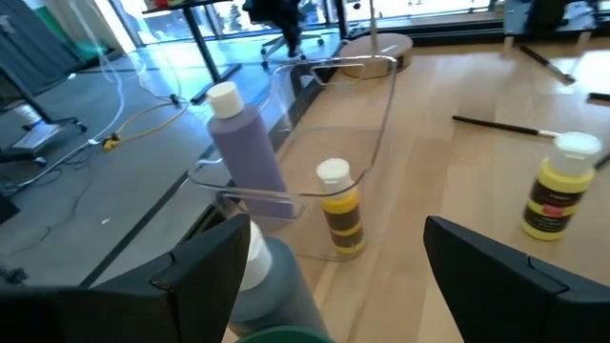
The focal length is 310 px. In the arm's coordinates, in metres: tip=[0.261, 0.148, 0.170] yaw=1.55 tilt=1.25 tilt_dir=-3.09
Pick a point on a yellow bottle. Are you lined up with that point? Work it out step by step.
Yellow bottle: at (339, 210)
Going straight down, the gripper lands: below the image
Error right in the image ~ -0.004 m
Error up in the image ~ 0.115 m
Image right, in the arm's axes = (cos(yaw), sin(yaw)) = (cos(1.55), sin(1.55)) = (0.021, 1.000)
Image up, in the arm's axes = (-sin(yaw), cos(yaw)) = (-1.000, 0.021)
Move = error right * image right + error up * image up = -0.004 * (0.021, 1.000) + 0.115 * (-1.000, 0.021) = (-0.115, -0.002) m
Target = tip + move = (0.261, 0.148) + (-0.115, -0.002) = (0.146, 0.146) m
Length of the move = sqrt((-0.115)**2 + (-0.002)**2) = 0.115 m
Lined up (within 0.02 m)? 0.115 >= 0.02, so no
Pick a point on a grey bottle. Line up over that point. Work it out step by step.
Grey bottle: at (272, 285)
Going straight down, the gripper lands: below the image
Error right in the image ~ -0.036 m
Error up in the image ~ 0.008 m
Image right, in the arm's axes = (cos(yaw), sin(yaw)) = (cos(1.55), sin(1.55)) = (0.021, 1.000)
Image up, in the arm's axes = (-sin(yaw), cos(yaw)) = (-1.000, 0.021)
Move = error right * image right + error up * image up = -0.036 * (0.021, 1.000) + 0.008 * (-1.000, 0.021) = (-0.009, -0.036) m
Target = tip + move = (0.261, 0.148) + (-0.009, -0.036) = (0.252, 0.112) m
Length of the move = sqrt((-0.009)**2 + (-0.036)**2) = 0.037 m
Lined up to begin with (within 0.02 m)? 0.037 >= 0.02, so no
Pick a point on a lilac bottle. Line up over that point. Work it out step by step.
Lilac bottle: at (244, 143)
Going straight down, the gripper lands: below the image
Error right in the image ~ -0.080 m
Error up in the image ~ 0.160 m
Image right, in the arm's axes = (cos(yaw), sin(yaw)) = (cos(1.55), sin(1.55)) = (0.021, 1.000)
Image up, in the arm's axes = (-sin(yaw), cos(yaw)) = (-1.000, 0.021)
Move = error right * image right + error up * image up = -0.080 * (0.021, 1.000) + 0.160 * (-1.000, 0.021) = (-0.162, -0.077) m
Target = tip + move = (0.261, 0.148) + (-0.162, -0.077) = (0.099, 0.071) m
Length of the move = sqrt((-0.162)**2 + (-0.077)**2) = 0.179 m
Lined up to begin with (within 0.02 m)? 0.179 >= 0.02, so no
